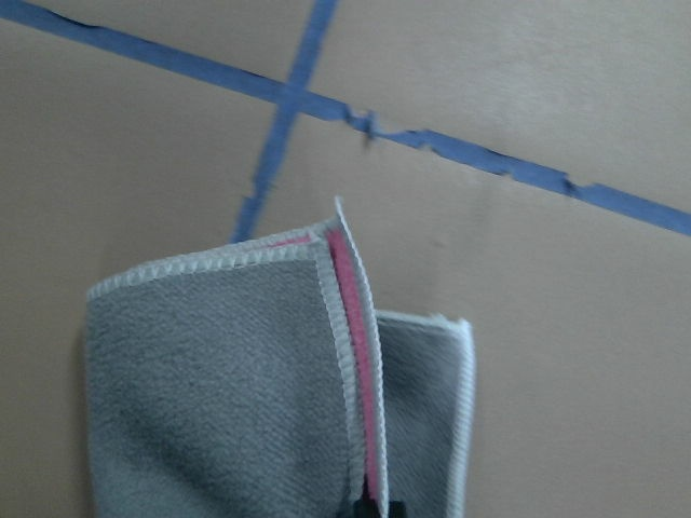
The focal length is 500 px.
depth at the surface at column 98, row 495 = 7.4in
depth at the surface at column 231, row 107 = 8.6in
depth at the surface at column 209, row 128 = 8.6in
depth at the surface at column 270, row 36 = 8.8in
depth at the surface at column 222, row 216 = 8.4in
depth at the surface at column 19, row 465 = 7.7in
